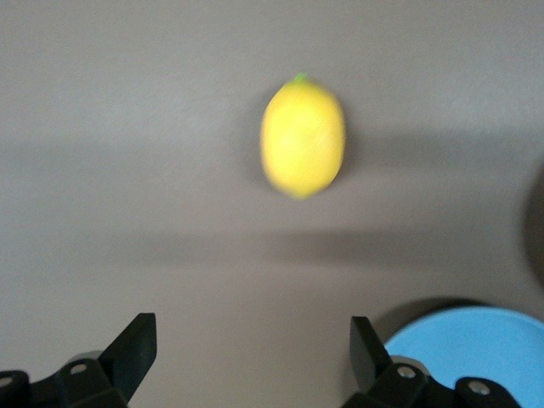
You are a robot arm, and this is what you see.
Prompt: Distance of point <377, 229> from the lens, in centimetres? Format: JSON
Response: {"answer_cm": 29.9}

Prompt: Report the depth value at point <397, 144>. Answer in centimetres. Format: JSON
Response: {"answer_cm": 28.2}

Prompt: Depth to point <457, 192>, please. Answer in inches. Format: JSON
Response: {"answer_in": 11.2}

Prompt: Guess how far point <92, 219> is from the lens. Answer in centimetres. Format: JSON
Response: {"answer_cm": 32.4}

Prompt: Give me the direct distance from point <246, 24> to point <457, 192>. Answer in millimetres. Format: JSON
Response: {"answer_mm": 230}

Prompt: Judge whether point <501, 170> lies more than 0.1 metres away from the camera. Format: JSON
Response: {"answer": true}

